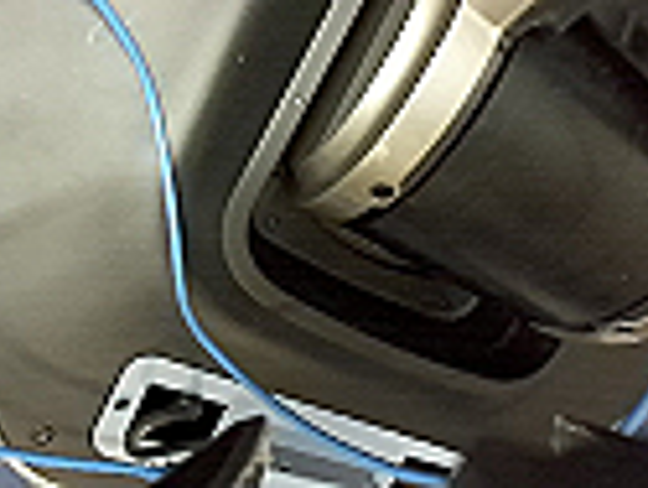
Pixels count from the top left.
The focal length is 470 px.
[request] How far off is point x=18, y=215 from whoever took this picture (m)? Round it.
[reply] 0.19 meters.
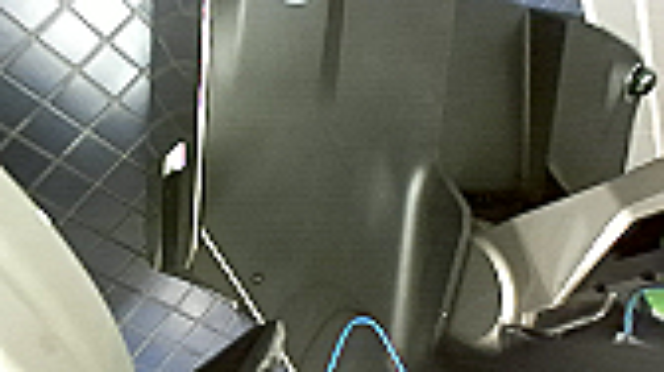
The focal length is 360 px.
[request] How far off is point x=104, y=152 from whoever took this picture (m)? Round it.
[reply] 0.48 meters.
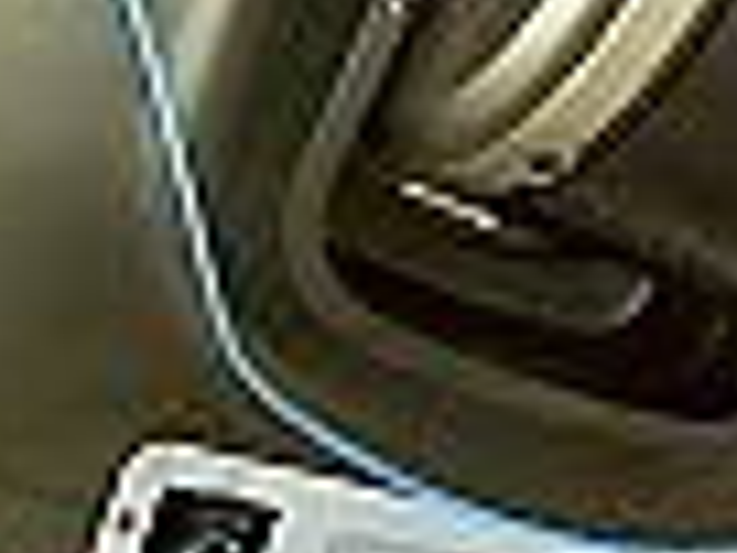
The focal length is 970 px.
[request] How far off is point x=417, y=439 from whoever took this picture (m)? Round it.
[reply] 0.32 meters.
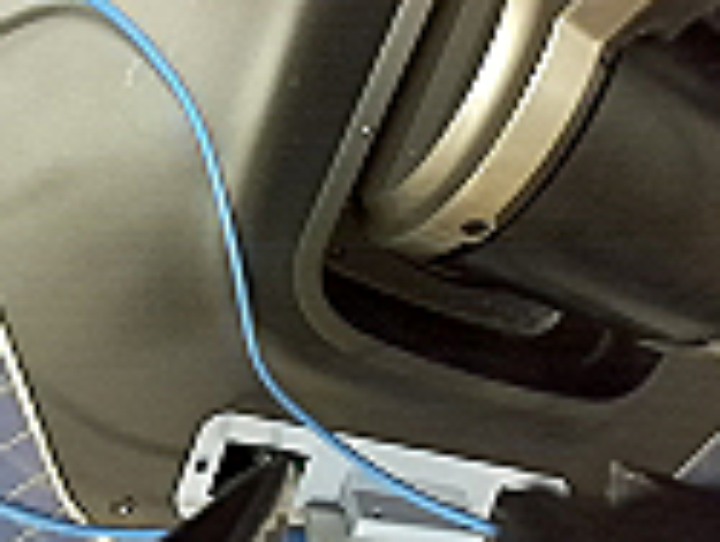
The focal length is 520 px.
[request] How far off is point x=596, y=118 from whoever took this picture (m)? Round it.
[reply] 0.14 meters.
